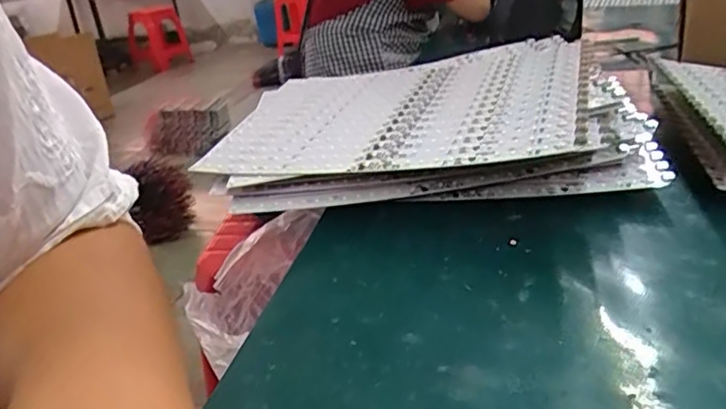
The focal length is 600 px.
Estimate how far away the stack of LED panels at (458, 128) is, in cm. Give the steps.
Edge pixels: (191, 167), (652, 134)
True size ≈ 40.1 cm
Size in the image = sqrt((652 - 191)^2 + (167 - 134)^2) = 462 px
Depth = focal length * true size / size in the image = 600 * 40.1 / 462 = 52.1 cm
